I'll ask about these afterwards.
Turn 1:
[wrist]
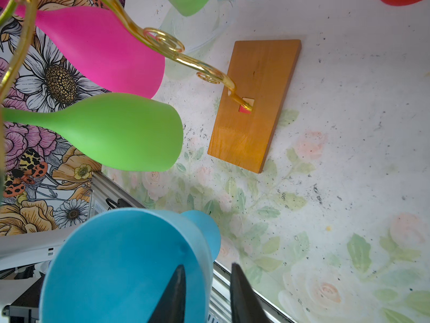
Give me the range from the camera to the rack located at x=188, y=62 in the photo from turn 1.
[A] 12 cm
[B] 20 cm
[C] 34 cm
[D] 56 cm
[B]
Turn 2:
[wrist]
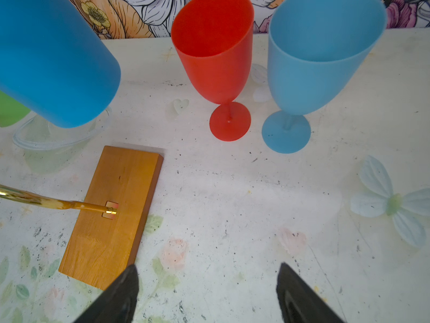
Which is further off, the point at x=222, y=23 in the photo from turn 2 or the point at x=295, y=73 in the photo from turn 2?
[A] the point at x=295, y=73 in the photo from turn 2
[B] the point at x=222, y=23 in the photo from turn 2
[B]
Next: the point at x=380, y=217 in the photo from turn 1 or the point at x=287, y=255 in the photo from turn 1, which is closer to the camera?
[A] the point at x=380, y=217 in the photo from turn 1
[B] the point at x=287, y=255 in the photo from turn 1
[A]
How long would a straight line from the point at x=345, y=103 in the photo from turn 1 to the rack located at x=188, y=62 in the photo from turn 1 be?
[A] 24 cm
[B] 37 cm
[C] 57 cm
[A]
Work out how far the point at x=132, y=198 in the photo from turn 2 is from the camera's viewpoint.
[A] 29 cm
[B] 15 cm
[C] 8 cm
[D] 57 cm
[A]
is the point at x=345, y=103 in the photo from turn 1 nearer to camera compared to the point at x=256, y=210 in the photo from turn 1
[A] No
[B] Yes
[B]
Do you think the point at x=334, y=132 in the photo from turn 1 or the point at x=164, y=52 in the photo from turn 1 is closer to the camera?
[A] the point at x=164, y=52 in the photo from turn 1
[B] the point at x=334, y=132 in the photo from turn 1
[A]
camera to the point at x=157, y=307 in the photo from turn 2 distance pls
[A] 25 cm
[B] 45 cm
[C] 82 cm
[A]
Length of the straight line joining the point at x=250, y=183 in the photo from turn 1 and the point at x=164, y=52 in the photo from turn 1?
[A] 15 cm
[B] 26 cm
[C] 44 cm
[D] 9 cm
[B]
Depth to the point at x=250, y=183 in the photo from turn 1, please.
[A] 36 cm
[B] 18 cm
[A]
